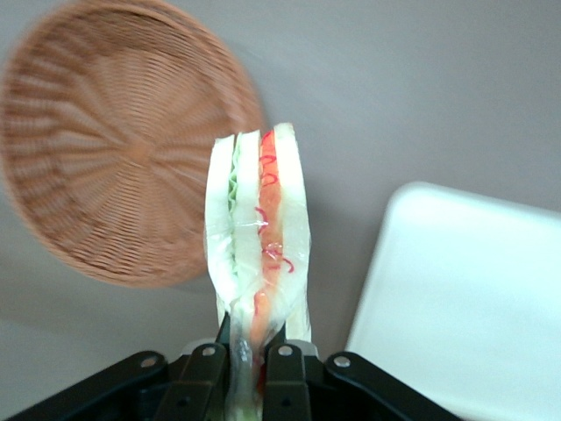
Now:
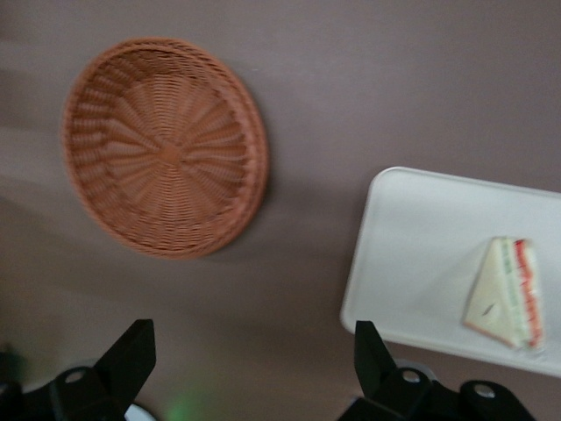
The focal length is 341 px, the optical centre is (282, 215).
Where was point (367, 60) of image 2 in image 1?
[395, 55]
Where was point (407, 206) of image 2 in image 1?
[430, 235]
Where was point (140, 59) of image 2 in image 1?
[110, 25]
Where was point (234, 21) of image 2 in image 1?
out of view
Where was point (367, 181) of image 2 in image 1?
[384, 201]
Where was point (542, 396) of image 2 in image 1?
out of view
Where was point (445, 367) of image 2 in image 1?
out of view
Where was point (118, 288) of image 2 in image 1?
[58, 318]
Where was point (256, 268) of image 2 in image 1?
hidden
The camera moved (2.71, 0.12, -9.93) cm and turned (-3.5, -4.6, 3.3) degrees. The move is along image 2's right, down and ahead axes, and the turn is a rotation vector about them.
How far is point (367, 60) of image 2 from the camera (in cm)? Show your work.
Match in image 1: (395, 55)
Lens distortion: small
Corrected for the turn = (395, 55) rotated by (3.5, 4.6, -3.3) degrees = (420, 16)
Parallax in x = 420 - 367 = 53 px
Pixels from centre = 420 - 282 = 138 px
Depth = (focal length * move right - pixels from centre * move ahead) / parallax = (341 * 2.71 - 138 * (-9.93)) / 53 = (924.11 - (-1370.34)) / 53 = 2294.45 / 53 = 43.3 cm
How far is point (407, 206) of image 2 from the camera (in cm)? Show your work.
Match in image 1: (430, 235)
Lens distortion: small
Corrected for the turn = (430, 235) rotated by (3.5, 4.6, -3.3) degrees = (464, 205)
Parallax in x = 464 - 407 = 57 px
Pixels from centre = 464 - 282 = 182 px
Depth = (focal length * move right - pixels from centre * move ahead) / parallax = (341 * 2.71 - 182 * (-9.93)) / 57 = (924.11 - (-1807.26)) / 57 = 2731.37 / 57 = 47.9 cm
